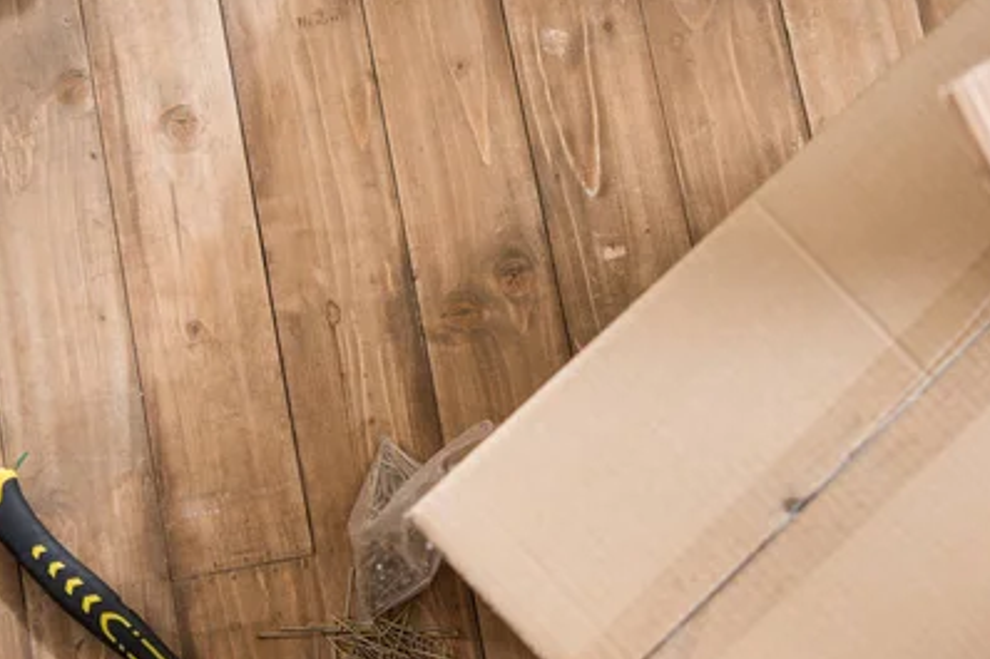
<question>What is the maximum extent of the clear plastic bag at pixel (391, 528)? Spell it out.</question>
<answer>one hundred sixty-three millimetres</answer>
<question>How far is it from the hammer at pixel (138, 647) over to the clear plastic bag at pixel (391, 528)? Spell it out.</question>
<answer>one hundred ninety-one millimetres</answer>
<question>distance from camera to the hammer at pixel (138, 647)? Spell it out.</question>
<answer>nine hundred eighty-five millimetres</answer>
